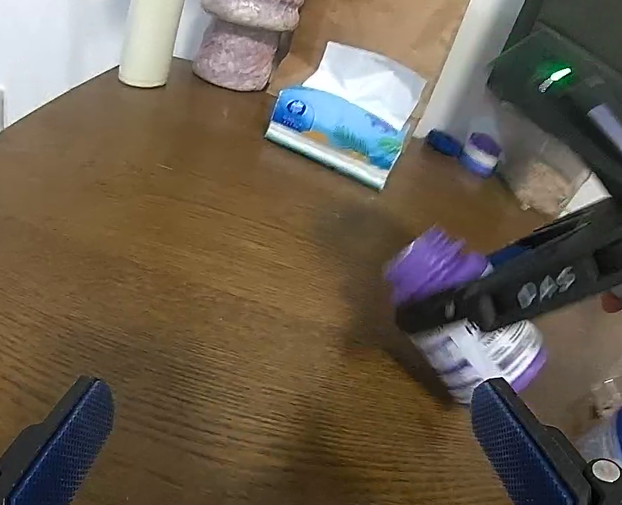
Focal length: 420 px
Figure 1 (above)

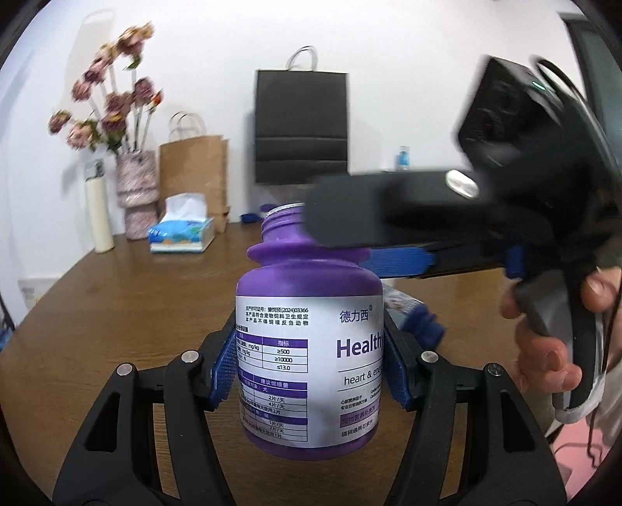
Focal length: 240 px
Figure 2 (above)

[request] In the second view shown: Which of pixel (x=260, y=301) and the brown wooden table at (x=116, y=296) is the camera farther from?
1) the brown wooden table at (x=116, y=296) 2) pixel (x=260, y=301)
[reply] 1
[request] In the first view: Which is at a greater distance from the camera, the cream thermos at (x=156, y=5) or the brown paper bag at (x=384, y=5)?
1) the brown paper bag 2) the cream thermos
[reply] 1
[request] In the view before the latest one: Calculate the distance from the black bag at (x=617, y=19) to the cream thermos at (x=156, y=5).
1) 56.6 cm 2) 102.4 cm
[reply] 1
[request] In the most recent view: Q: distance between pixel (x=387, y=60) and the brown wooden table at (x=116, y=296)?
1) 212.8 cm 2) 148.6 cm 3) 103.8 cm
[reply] 3
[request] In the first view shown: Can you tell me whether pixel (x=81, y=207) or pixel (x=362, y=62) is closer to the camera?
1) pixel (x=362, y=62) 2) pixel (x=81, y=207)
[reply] 2
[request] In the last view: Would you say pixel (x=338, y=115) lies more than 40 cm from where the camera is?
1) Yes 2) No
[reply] 1
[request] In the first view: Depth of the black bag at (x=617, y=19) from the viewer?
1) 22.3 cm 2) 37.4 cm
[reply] 2
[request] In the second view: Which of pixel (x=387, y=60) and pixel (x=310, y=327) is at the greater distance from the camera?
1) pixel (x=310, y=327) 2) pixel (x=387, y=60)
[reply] 2
